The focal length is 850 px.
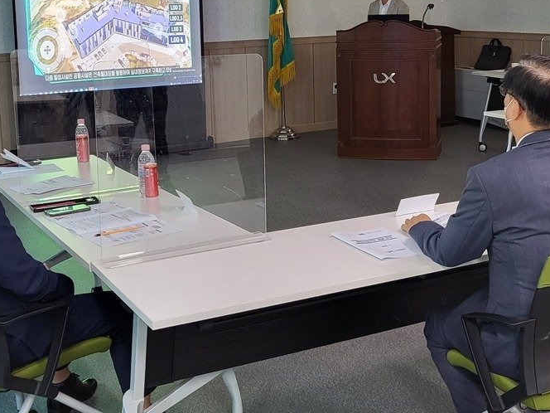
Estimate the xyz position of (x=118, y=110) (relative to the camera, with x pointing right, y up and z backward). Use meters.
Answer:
(-0.67, 0.41, -3.68)

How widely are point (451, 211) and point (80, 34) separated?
17.7 ft

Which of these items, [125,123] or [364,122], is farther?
[364,122]

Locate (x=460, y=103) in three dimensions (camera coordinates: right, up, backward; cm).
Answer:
(212, 118, -958)

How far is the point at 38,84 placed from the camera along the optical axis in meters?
7.54

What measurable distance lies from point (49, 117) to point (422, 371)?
258 centimetres

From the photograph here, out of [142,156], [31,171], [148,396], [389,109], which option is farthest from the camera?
[389,109]

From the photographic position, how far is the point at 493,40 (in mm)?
9133

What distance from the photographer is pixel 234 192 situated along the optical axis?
326 cm

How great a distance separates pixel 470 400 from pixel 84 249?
52.6 inches

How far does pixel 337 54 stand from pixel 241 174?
16.1 ft

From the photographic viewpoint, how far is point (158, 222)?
3100 mm

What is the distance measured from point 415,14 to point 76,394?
25.3 ft

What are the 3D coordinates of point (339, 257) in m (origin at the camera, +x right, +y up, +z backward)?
(0.21, -0.16, -2.77)

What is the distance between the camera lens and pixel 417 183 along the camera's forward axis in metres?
6.81

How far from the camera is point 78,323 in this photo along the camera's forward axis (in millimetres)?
2822

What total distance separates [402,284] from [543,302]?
28.6 inches

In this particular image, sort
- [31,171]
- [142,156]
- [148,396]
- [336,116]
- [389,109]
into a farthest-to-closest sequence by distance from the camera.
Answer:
[336,116]
[389,109]
[31,171]
[142,156]
[148,396]

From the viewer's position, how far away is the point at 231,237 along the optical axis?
3038mm

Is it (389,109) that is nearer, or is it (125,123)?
(125,123)

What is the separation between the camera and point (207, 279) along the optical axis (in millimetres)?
2597

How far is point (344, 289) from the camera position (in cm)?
254

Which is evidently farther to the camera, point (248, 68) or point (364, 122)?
point (364, 122)
